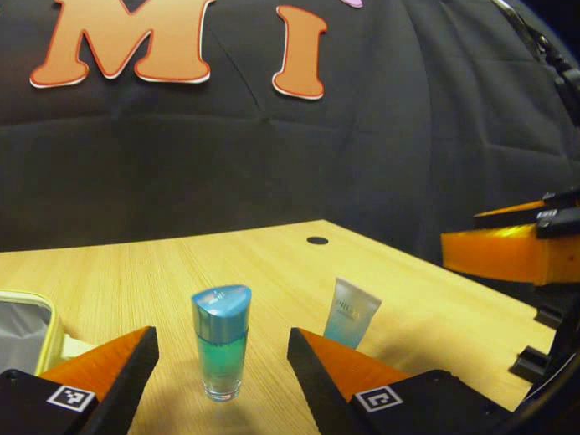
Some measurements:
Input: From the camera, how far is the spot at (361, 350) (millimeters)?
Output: 298 mm
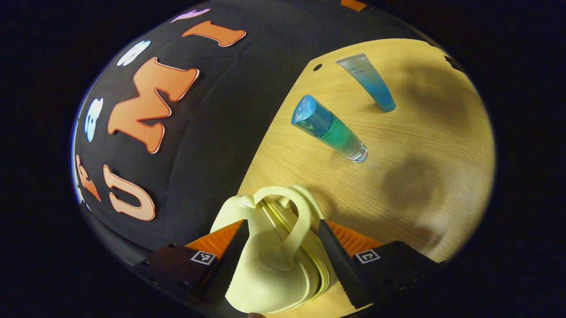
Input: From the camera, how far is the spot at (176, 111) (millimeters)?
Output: 397 mm
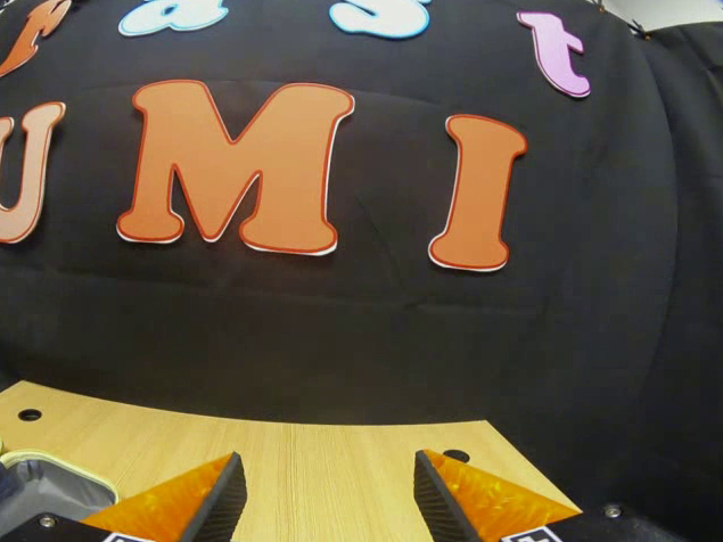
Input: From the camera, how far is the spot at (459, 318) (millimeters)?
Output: 668 mm
